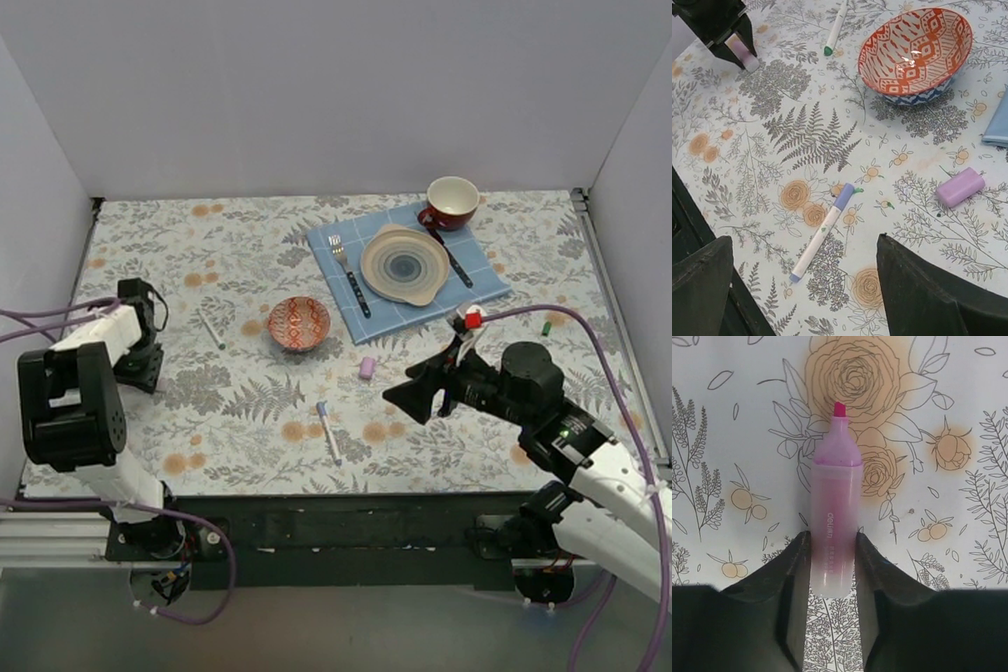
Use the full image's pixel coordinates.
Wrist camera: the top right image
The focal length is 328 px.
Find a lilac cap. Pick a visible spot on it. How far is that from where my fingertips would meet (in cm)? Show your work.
Where the fingertips would meet: pixel (804, 244), depth: about 14.9 cm
Lilac cap: pixel (959, 186), depth: about 30.3 cm
Forward = object depth - fingertip depth = 30.3 - 14.9 = 15.4 cm
Right of the fingertips: about 14.3 cm
Down from the fingertips: about -3.3 cm
Straight-line distance = sqrt(forward^2 + right^2 + down^2) = sqrt(15.4^2 + 14.3^2 + (-3.3)^2) = 21.3 cm
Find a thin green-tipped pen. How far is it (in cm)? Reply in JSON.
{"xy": [834, 26], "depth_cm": 47.7}
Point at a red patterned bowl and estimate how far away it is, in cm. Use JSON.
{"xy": [916, 52], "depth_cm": 38.9}
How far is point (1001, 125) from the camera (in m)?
0.319
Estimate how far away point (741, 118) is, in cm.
50.2
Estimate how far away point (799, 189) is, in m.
0.402
